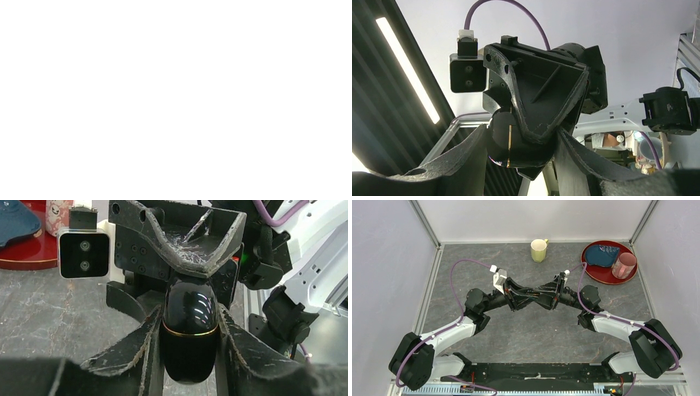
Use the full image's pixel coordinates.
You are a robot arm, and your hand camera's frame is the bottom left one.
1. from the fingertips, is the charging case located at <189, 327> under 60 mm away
Yes.
